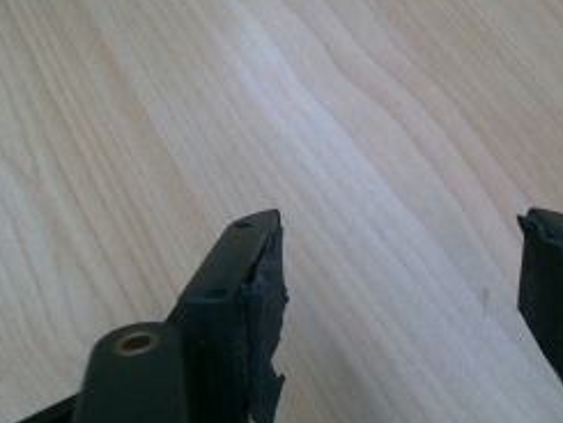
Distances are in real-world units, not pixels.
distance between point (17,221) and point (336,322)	3.8 in
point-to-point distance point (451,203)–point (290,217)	2.3 in
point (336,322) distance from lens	6.0 in
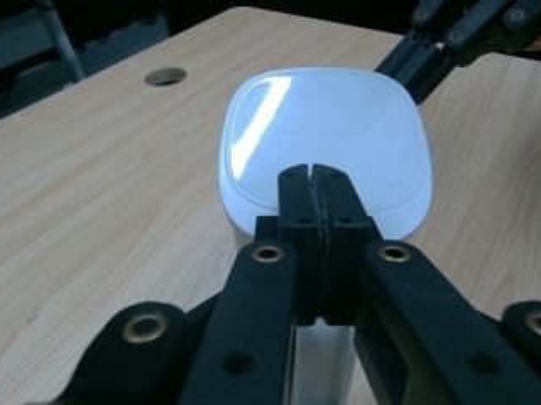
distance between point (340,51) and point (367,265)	18.0 in
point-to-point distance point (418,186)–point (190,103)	13.2 in
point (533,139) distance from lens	12.6 in
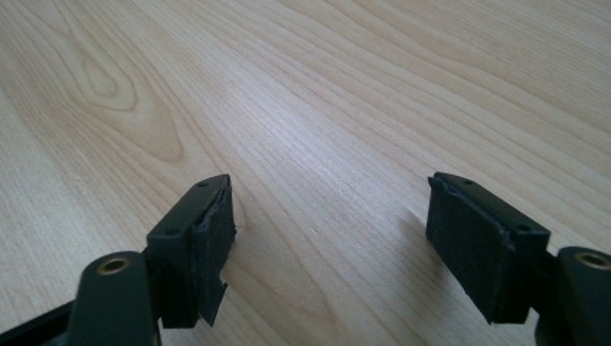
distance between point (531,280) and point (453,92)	3.9 in
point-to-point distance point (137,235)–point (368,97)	4.2 in
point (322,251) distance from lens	4.0 in
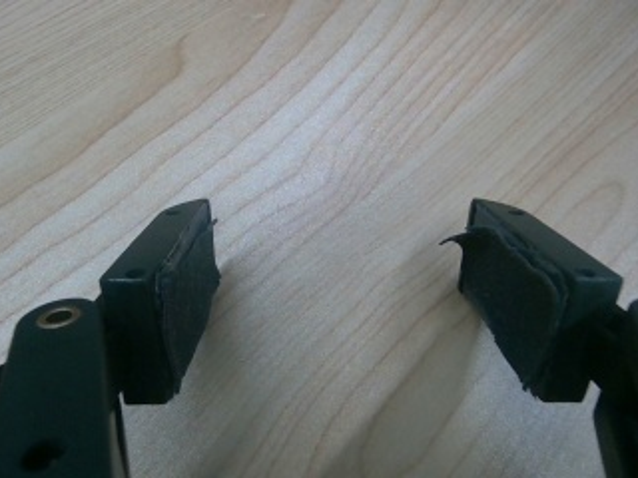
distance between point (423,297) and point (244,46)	4.0 in
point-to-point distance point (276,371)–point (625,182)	4.3 in
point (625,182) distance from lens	4.9 in
